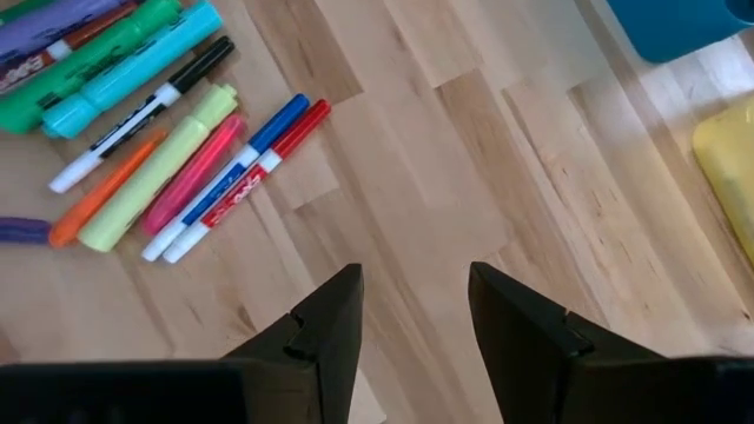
aim check on the red-and-white marker seen at (291, 139), tolerance 50 mm
No.
Which way to the purple marker seen at (55, 19) from the tool tip, left or right? Reply in plain English.
Left, judging by the image.
How far in front of the end effector tip, along its axis, is the purple marker seen at (55, 19)? (in millimeters) Reply in plain English.
The purple marker seen at (55, 19): 158 mm.
Seen from my wrist camera, is the purple marker seen at (55, 19) above or below my line, and how far? (in millimeters) Reply in plain English.
It's 84 mm up.
